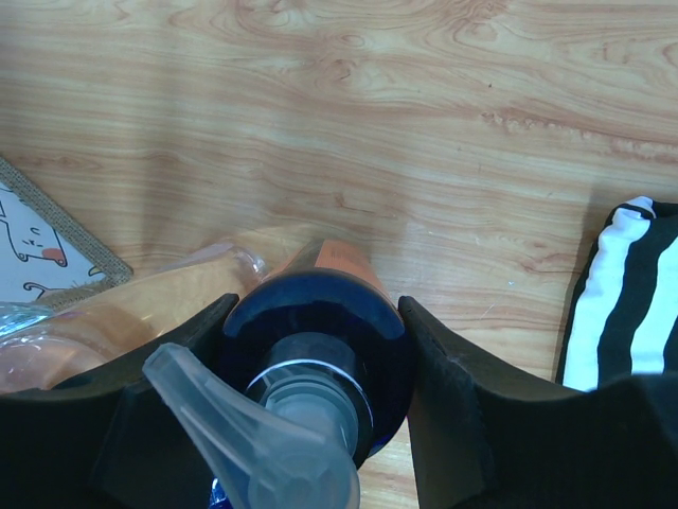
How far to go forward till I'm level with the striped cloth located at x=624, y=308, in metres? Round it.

0.05

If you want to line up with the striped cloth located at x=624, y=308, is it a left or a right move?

right

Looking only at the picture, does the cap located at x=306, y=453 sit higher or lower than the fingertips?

lower

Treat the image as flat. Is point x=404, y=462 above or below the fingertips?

below

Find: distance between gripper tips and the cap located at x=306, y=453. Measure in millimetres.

80

